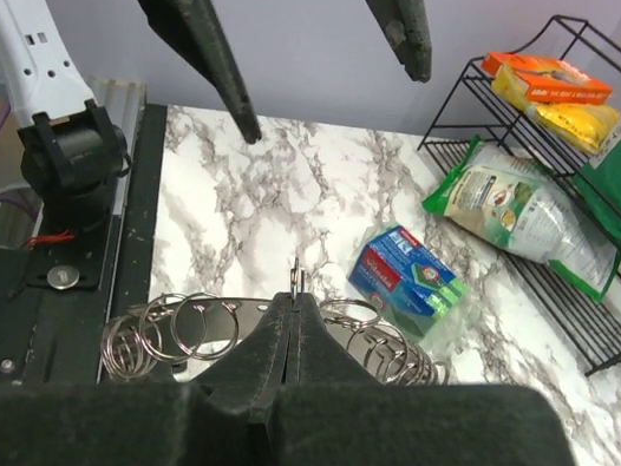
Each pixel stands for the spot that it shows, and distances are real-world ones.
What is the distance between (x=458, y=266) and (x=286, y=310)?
1.830ft

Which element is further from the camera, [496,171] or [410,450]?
[496,171]

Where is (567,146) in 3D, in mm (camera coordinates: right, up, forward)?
(364, 122, 652)

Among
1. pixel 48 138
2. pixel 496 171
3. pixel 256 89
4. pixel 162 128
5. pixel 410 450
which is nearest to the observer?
pixel 410 450

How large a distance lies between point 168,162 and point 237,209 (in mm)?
123

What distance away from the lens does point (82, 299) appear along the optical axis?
1.549ft

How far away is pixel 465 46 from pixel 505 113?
134 mm

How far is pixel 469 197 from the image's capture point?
2.078ft

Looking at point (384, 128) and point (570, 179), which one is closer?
point (570, 179)

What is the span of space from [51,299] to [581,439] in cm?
58.6

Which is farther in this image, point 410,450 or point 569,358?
point 569,358

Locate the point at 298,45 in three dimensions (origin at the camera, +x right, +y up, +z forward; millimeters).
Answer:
(-19, 288, 715)

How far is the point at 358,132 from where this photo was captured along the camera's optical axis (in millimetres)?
799

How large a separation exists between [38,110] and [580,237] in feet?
2.02

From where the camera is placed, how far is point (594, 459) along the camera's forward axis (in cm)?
48.9

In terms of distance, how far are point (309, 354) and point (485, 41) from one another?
796 millimetres

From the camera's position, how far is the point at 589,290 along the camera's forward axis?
572mm

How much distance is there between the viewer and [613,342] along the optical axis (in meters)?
0.60

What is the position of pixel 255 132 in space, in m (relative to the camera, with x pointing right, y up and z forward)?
(-0.015, 0.028, 0.131)

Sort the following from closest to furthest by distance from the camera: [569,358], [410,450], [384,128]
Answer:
[410,450] → [569,358] → [384,128]

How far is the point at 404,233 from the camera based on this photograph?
0.55 m

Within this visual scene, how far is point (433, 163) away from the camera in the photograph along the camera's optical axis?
31.23 inches

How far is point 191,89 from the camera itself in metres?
0.75
